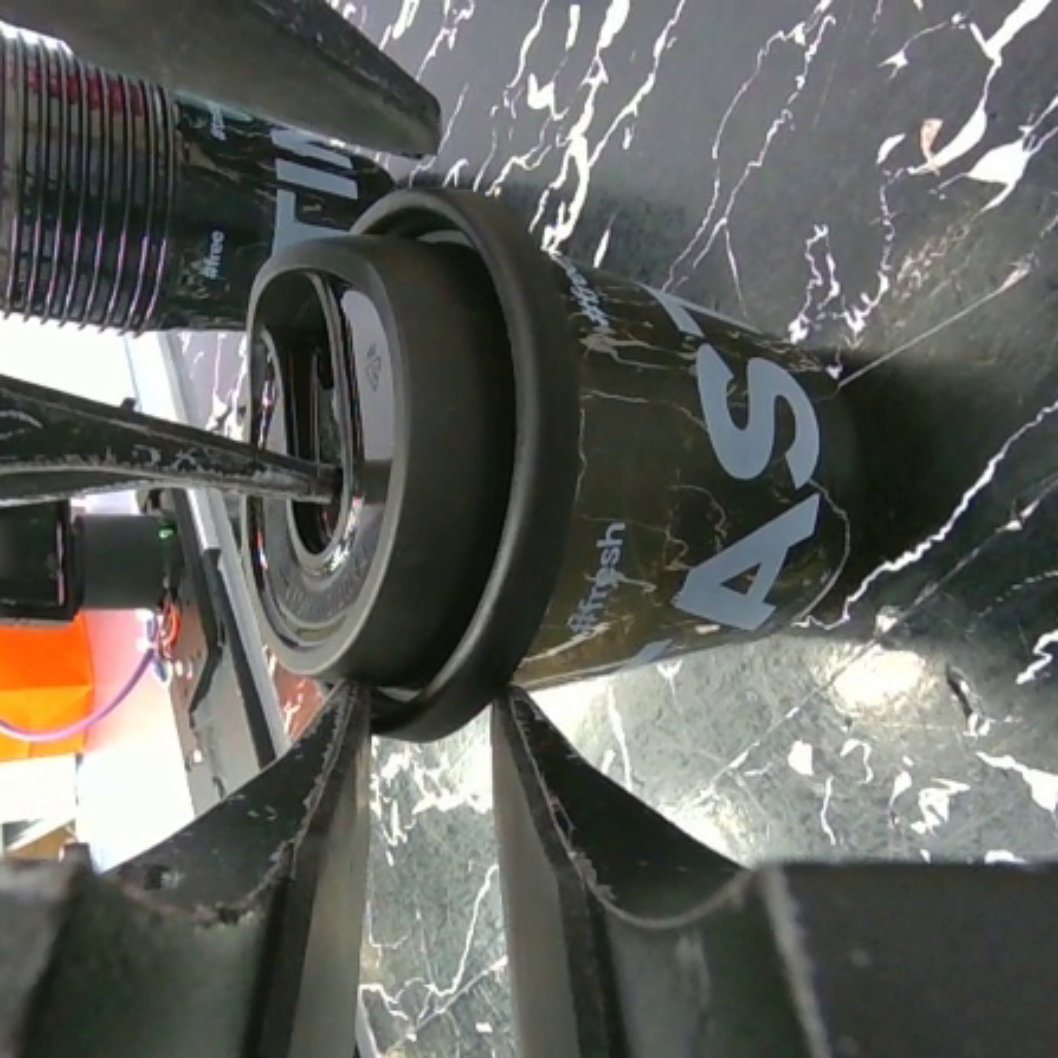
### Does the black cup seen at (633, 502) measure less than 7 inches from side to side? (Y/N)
Y

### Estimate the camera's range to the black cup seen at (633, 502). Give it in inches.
The black cup seen at (633, 502) sits about 5.3 inches away.

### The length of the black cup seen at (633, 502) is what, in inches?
Roughly 4.3 inches.

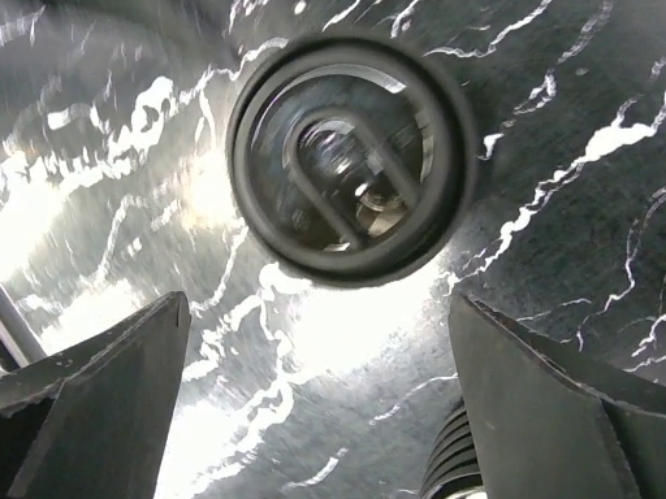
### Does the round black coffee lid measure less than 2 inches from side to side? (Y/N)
N

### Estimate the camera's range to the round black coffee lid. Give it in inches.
The round black coffee lid sits about 6.5 inches away.

